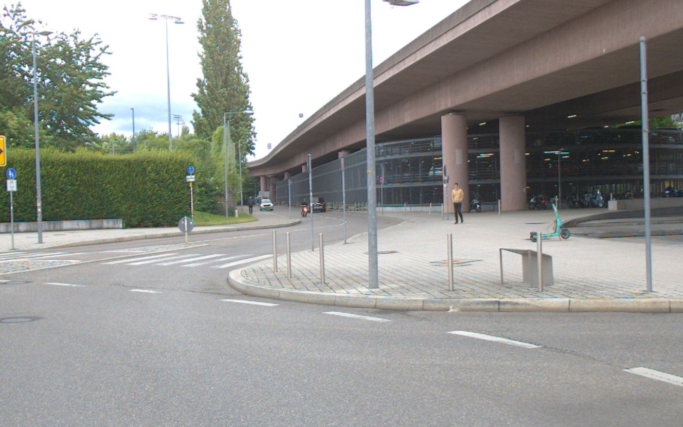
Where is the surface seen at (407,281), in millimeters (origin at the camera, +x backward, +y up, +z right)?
(-15552, -1202, 1237)

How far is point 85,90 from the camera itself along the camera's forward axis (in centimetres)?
4537

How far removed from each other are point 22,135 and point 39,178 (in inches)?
439

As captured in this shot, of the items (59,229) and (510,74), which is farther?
(510,74)

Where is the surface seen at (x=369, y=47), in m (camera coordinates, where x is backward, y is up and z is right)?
(-14.60, 2.79, 0.48)

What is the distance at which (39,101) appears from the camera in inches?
1799

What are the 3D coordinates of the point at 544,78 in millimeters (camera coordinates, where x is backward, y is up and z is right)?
(-48190, 7440, 11752)

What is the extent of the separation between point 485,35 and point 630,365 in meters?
42.4

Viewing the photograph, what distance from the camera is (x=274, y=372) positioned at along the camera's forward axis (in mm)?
8012

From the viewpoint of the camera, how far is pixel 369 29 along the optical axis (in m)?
14.6

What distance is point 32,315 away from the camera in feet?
44.2

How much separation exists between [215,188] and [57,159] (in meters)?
24.9

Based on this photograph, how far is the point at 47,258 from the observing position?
88.8ft

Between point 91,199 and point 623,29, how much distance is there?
27.8m

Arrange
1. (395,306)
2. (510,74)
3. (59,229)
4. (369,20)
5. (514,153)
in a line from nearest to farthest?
(395,306) < (369,20) < (59,229) < (510,74) < (514,153)

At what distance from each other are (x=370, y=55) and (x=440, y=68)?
46.5m

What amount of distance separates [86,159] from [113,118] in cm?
621

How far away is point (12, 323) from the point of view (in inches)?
492

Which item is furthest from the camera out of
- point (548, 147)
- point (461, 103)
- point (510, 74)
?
point (548, 147)

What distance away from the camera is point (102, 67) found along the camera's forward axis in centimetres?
4921

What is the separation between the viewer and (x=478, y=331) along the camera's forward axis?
34.4 feet

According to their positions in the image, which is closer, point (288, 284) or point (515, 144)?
point (288, 284)

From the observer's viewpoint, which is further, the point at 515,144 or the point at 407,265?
the point at 515,144
